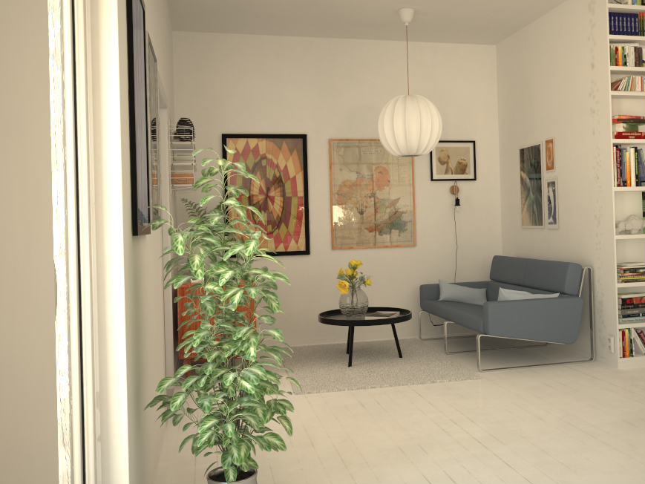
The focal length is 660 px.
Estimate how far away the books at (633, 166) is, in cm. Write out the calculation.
Opposite edges: (632, 147), (633, 186)
Actual size ≈ 30.1 cm
Size in pixels = √((633 - 632)² + (186 - 147)²) = 39 px
Distance from the camera = focal length · actual size / size in pixels = 660 · 30.1 / 39 = 509.4 cm
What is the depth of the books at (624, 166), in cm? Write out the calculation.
Opposite edges: (624, 147), (625, 186)
Actual size ≈ 29.1 cm
Size in pixels = √((625 - 624)² + (186 - 147)²) = 39 px
Distance from the camera = focal length · actual size / size in pixels = 660 · 29.1 / 39 = 492.5 cm
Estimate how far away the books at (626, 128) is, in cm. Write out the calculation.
Opposite edges: (612, 127), (638, 127)
Actual size ≈ 19.9 cm
Size in pixels = 638 - 612 = 26 px
Distance from the camera = focal length · actual size / size in pixels = 660 · 19.9 / 26 = 505.2 cm
